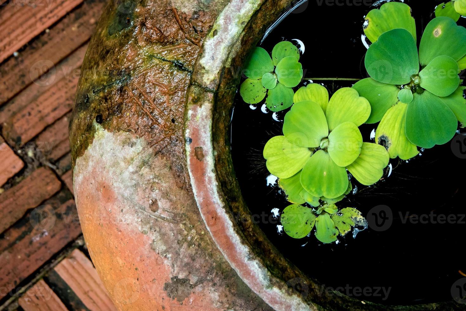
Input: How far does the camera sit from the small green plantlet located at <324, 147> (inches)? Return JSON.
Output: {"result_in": 18}
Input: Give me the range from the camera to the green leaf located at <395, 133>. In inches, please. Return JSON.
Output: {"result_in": 18}
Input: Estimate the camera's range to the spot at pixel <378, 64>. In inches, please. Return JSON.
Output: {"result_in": 18}
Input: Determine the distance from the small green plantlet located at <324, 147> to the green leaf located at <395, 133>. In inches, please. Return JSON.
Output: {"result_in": 3}
